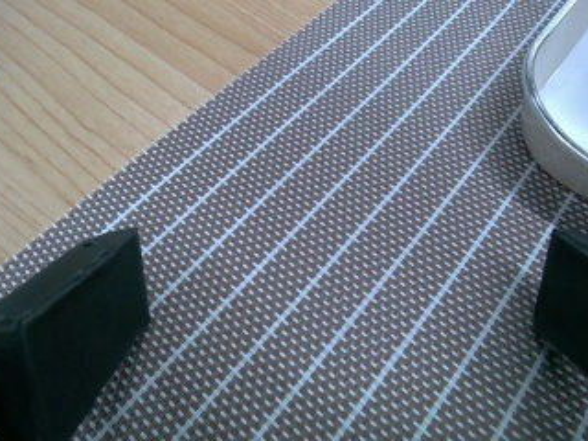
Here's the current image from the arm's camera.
Range to point column 392, row 397 in cm? Answer in JSON.
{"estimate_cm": 8.7}

Locate the placemat with one point. Answer in JSON.
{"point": [329, 212]}

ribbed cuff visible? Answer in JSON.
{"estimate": false}

